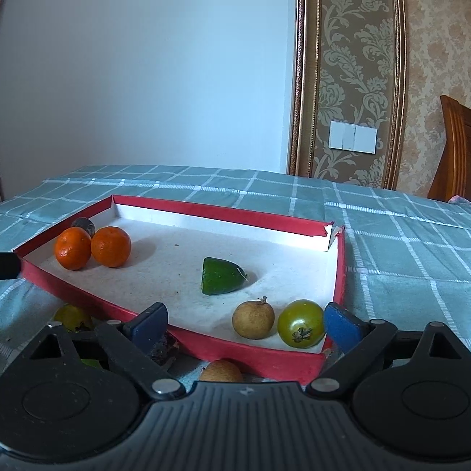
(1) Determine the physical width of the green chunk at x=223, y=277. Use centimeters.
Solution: 4.0
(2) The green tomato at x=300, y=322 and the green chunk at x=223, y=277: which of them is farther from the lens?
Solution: green chunk
